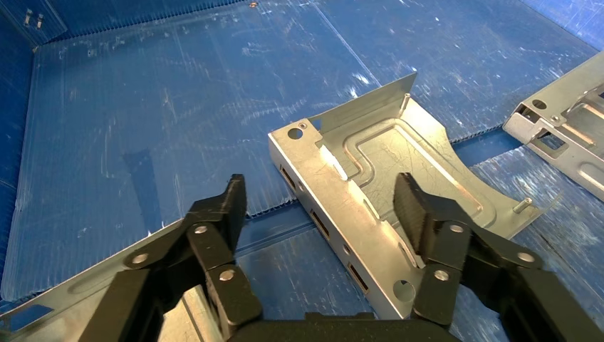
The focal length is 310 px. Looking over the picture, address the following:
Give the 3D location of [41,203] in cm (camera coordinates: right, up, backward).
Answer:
(-15.9, -1.7, -18.7)

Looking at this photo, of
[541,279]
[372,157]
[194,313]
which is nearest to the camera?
[541,279]

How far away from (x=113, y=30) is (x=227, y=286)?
1.022ft

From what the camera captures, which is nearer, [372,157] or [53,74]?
[372,157]

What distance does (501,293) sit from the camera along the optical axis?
0.333 ft

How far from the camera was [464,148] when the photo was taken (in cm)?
21.3

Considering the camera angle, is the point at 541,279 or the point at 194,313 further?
the point at 194,313

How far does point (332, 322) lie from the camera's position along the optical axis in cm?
7.2

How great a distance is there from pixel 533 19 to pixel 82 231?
41.3 centimetres

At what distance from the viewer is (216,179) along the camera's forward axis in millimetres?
196

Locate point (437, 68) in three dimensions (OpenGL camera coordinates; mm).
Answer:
(112, 88, -257)

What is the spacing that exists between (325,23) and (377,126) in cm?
14.1

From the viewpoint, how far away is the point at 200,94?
0.791 ft

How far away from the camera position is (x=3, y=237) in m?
0.172

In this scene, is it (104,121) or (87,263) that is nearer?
(87,263)

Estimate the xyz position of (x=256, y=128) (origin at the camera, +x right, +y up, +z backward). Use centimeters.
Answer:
(-3.3, 3.3, -22.0)

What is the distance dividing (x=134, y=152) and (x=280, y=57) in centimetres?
14.0

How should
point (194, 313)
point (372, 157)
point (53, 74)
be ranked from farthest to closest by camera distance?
point (53, 74) > point (372, 157) > point (194, 313)

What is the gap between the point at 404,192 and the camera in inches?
5.90

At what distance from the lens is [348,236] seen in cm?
14.0

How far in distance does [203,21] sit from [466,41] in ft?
0.807

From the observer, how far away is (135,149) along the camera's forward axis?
0.691ft

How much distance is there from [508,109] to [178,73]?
0.855ft
